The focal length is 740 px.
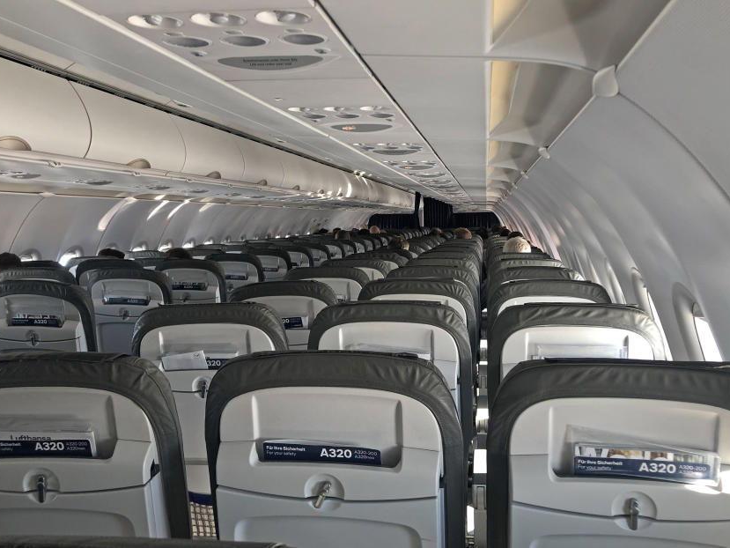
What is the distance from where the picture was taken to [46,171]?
24.2 ft

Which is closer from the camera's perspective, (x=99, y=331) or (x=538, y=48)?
(x=538, y=48)

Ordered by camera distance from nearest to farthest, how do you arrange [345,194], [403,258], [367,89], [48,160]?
[367,89]
[48,160]
[403,258]
[345,194]

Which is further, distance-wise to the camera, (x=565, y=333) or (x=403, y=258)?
(x=403, y=258)

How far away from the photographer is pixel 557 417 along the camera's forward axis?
2.15 metres

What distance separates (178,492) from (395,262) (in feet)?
23.5

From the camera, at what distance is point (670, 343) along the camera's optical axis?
6422mm

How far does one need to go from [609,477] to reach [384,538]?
2.31 ft

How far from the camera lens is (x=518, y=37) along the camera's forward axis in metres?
3.79

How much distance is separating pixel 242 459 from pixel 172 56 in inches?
113

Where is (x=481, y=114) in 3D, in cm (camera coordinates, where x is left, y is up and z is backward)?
(-97, 133, -612)

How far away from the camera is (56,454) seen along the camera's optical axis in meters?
2.37

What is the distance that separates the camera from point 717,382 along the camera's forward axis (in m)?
2.04

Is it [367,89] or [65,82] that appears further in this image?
[65,82]

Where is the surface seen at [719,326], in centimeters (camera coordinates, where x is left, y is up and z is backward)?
(-213, -31, -438)

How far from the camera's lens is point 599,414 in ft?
6.98

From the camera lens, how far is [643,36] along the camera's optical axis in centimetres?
277

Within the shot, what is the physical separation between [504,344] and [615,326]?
1.83 ft

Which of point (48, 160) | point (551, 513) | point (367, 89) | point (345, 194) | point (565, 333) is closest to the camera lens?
point (551, 513)

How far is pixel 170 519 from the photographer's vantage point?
2450mm

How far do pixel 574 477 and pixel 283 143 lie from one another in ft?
27.3

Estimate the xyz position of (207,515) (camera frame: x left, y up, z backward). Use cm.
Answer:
(79, -122, -374)

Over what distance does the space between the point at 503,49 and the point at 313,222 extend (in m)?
27.4
